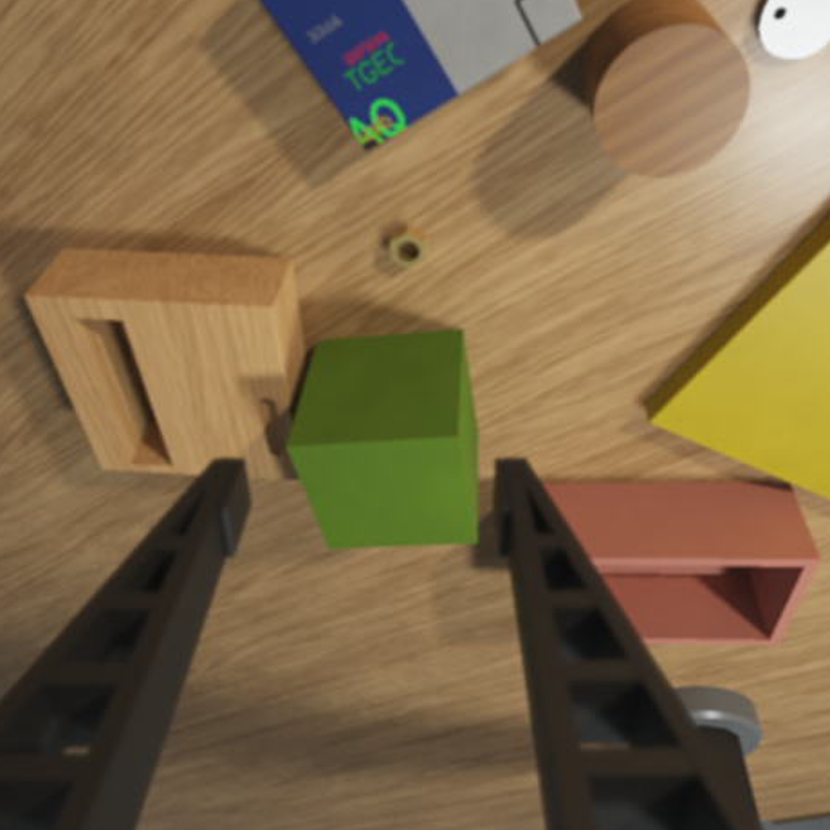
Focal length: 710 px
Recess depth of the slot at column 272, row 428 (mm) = 4 mm
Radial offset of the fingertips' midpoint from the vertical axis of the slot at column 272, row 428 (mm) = 119 mm
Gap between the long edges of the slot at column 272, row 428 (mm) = 7 mm
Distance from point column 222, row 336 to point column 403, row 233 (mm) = 75 mm
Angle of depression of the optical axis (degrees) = 46°
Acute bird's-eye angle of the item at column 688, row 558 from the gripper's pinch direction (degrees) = 5°
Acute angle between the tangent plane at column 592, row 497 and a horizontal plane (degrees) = 90°
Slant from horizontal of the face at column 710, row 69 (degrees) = 0°
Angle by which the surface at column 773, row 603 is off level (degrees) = 90°
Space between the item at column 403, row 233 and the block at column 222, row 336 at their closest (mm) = 39 mm
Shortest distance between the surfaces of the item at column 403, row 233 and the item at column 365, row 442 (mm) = 35 mm
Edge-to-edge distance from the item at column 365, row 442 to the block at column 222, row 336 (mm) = 6 mm
